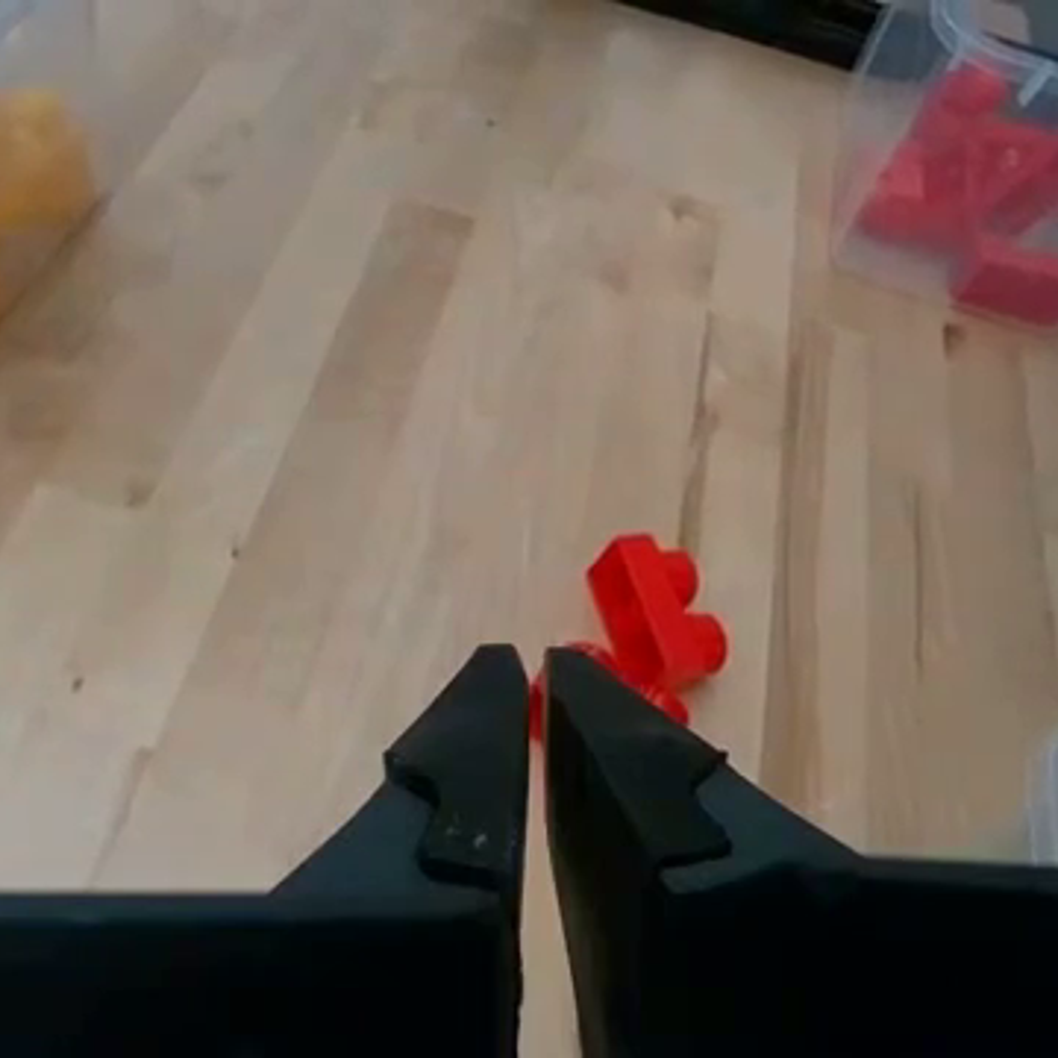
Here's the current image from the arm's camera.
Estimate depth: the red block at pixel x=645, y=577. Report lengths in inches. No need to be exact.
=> 16 in
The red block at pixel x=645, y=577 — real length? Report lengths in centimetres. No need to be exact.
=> 7 cm
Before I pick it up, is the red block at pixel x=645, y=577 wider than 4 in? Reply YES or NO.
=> NO
